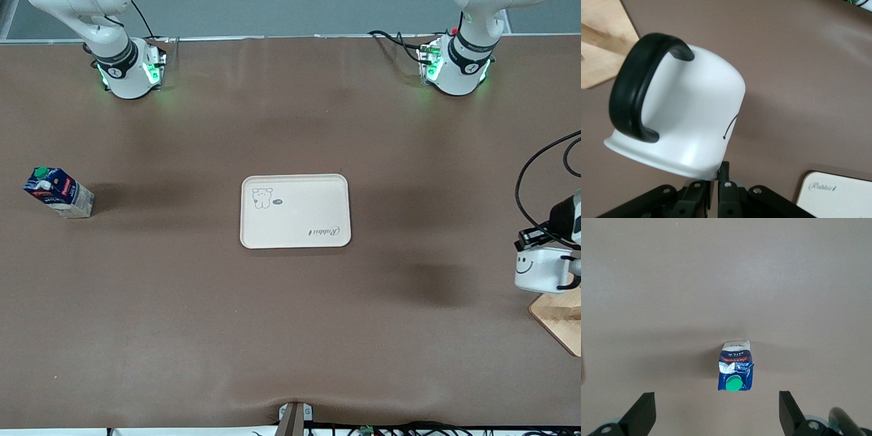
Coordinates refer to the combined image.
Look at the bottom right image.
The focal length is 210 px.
the milk at column 737, row 372 L-R distance from jaws - 2.5 centimetres to the right
the milk at column 737, row 372 approach depth from fingertips - 25.4 centimetres
